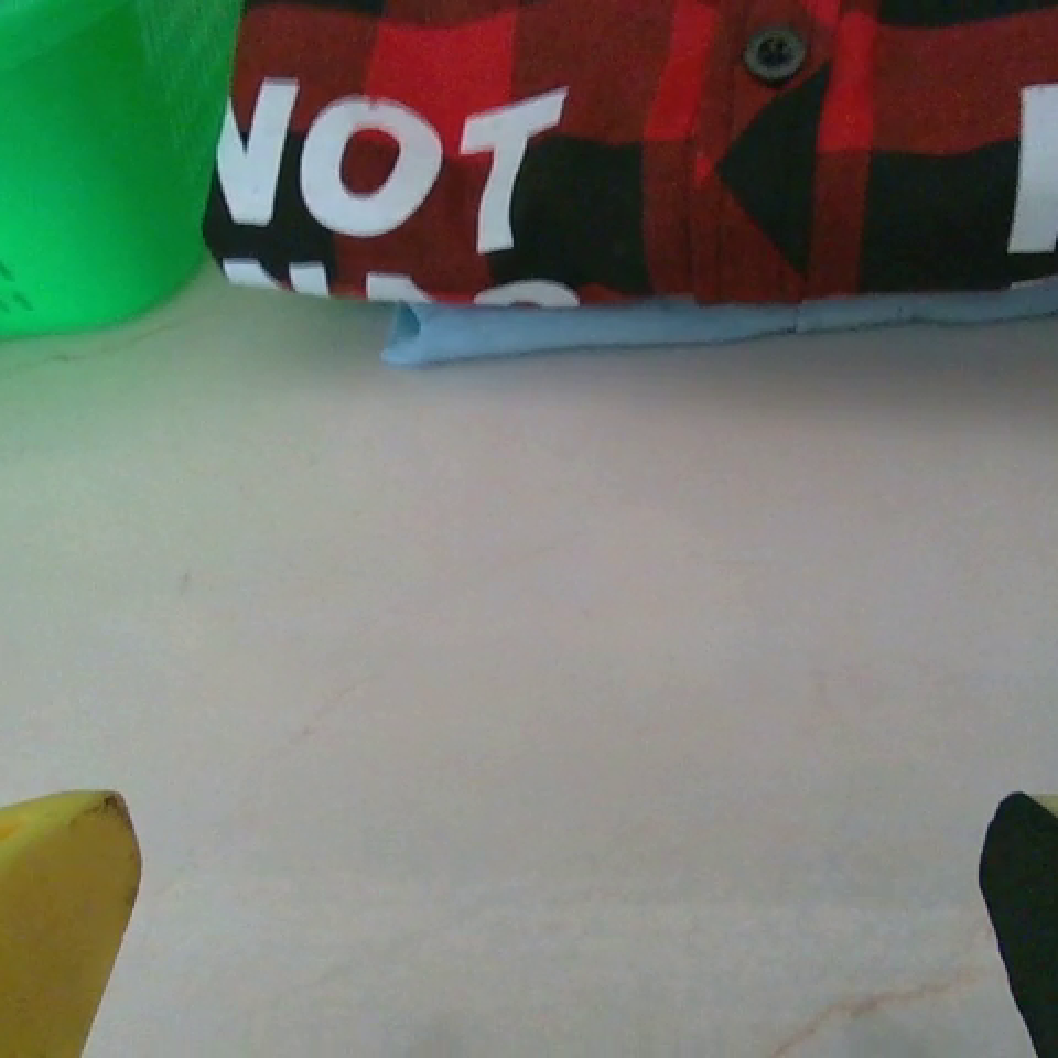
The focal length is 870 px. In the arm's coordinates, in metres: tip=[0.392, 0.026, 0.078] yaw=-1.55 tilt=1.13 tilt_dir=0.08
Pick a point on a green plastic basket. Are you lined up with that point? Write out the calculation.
Green plastic basket: pixel (34, 137)
Spot straight below the gripper: (607, 959)
Offset right in the picture ≈ -0.131 m
Offset up in the picture ≈ 0.175 m
Picture right, in the arm's axes = (cos(yaw), sin(yaw)) = (cos(-1.55), sin(-1.55)) = (0.021, -1.000)
Picture up, in the arm's axes = (-sin(yaw), cos(yaw)) = (1.000, 0.021)
Move = offset right * picture right + offset up * picture up = -0.131 * (0.021, -1.000) + 0.175 * (1.000, 0.021) = (0.172, 0.135) m
Target = tip + move = (0.392, 0.026) + (0.172, 0.135) = (0.564, 0.161) m
Length of the move = sqrt(0.172^2 + 0.135^2) = 0.219 m
Lined up (within 0.02 m)? 0.219 >= 0.02, so no
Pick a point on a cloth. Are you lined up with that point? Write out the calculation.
Cloth: pixel (430, 331)
Spot straight below the gripper: (607, 959)
Offset right in the picture ≈ -0.040 m
Offset up in the picture ≈ 0.147 m
Picture right, in the arm's axes = (cos(yaw), sin(yaw)) = (cos(-1.55), sin(-1.55)) = (0.021, -1.000)
Picture up, in the arm's axes = (-sin(yaw), cos(yaw)) = (1.000, 0.021)
Move = offset right * picture right + offset up * picture up = -0.040 * (0.021, -1.000) + 0.147 * (1.000, 0.021) = (0.146, 0.043) m
Target = tip + move = (0.392, 0.026) + (0.146, 0.043) = (0.538, 0.069) m
Length of the move = sqrt(0.146^2 + 0.043^2) = 0.152 m
Lined up (within 0.02 m)? 0.152 >= 0.02, so no
